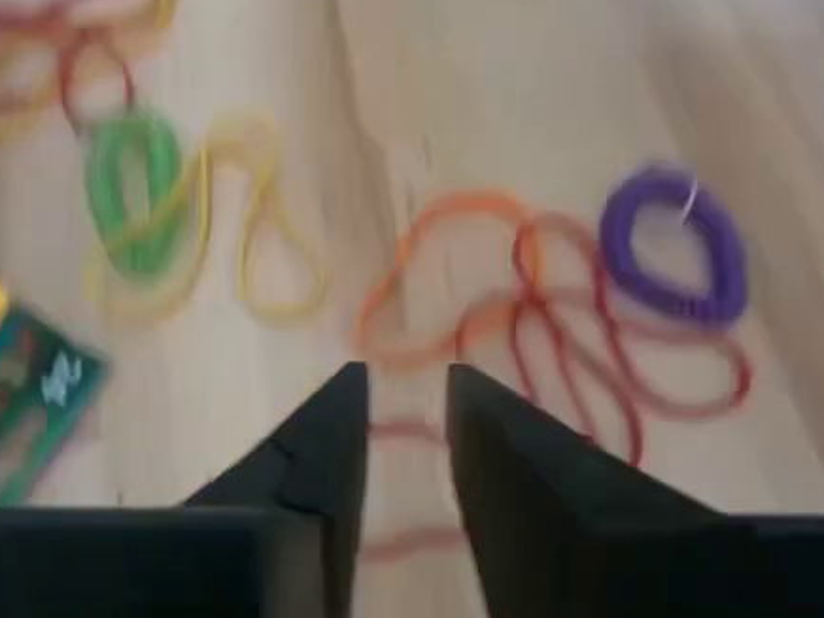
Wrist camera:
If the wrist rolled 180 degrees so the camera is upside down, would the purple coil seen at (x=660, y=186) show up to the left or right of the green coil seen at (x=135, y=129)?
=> Left
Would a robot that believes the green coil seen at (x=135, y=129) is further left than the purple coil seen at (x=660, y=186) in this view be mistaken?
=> No
